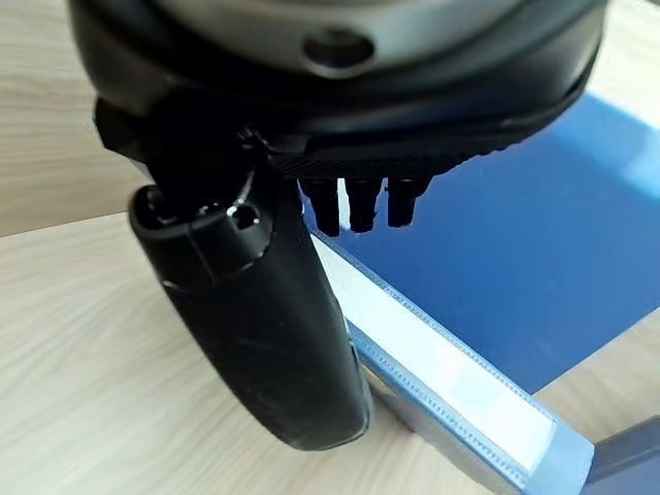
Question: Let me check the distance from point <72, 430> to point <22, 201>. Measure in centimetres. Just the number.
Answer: 22.3

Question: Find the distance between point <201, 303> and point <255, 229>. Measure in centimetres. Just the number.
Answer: 1.9

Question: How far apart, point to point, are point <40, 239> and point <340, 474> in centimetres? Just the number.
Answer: 36.2

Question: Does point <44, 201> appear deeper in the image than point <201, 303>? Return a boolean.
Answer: True

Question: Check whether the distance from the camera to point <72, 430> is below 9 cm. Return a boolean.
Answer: False

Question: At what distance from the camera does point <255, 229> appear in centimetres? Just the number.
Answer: 6.1

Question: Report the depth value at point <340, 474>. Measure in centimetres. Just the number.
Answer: 25.6

